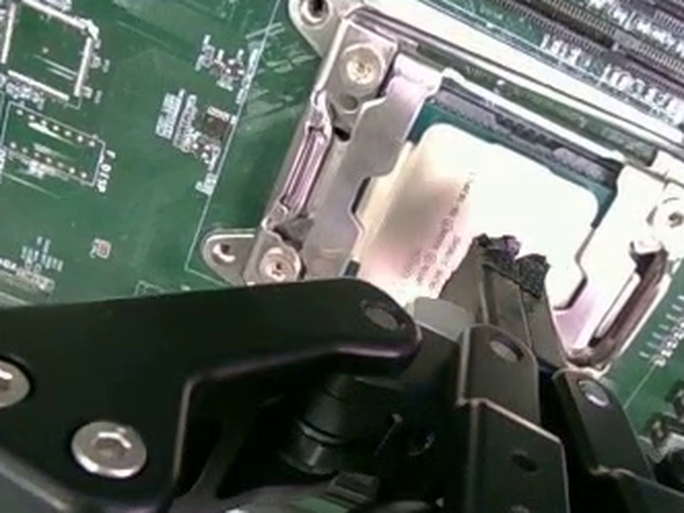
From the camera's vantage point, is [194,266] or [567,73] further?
[194,266]

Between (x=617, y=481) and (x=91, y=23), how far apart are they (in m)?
0.131

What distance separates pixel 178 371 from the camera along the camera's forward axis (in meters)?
0.087

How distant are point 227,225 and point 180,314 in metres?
0.088

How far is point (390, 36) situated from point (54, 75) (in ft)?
0.224

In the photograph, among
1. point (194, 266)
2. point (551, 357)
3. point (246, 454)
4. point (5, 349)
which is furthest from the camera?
point (194, 266)

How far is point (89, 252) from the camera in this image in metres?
0.190

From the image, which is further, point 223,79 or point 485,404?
point 223,79

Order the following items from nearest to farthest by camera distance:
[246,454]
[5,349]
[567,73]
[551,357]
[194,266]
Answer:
[5,349] < [246,454] < [551,357] < [567,73] < [194,266]

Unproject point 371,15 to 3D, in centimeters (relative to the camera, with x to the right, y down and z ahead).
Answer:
(0.6, -4.4, 15.7)

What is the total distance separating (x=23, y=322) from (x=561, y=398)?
7.3cm

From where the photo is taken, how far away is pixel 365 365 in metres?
0.106

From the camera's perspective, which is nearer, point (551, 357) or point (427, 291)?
point (551, 357)

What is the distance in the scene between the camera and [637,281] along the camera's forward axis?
0.555ft

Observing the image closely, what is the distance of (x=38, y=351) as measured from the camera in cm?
8.2

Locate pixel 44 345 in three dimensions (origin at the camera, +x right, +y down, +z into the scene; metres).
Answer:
(-0.029, 0.009, 0.083)

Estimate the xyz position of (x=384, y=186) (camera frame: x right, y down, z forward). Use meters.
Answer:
(0.009, -0.014, 0.166)

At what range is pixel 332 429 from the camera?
0.106m

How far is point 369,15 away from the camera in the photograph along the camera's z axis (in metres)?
0.157

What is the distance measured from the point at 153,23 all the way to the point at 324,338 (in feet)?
0.298

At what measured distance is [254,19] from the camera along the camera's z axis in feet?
0.536

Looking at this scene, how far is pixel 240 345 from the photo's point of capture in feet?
0.312
